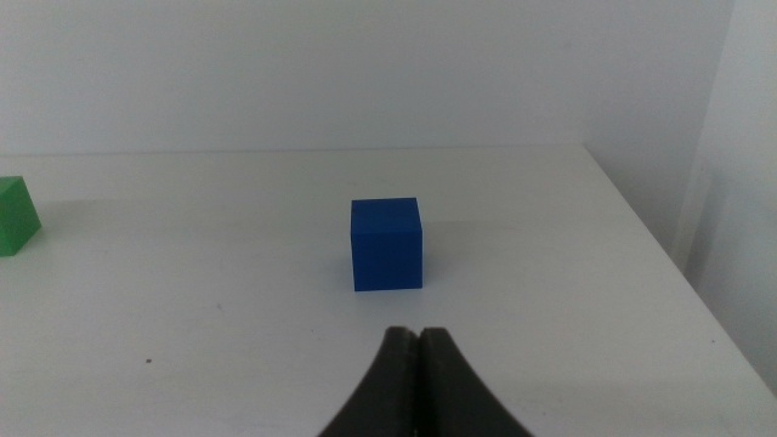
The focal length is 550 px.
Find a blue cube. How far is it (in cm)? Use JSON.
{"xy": [386, 244], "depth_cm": 38.3}
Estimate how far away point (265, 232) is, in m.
0.49
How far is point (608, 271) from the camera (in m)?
0.42
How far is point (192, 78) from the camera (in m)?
0.62
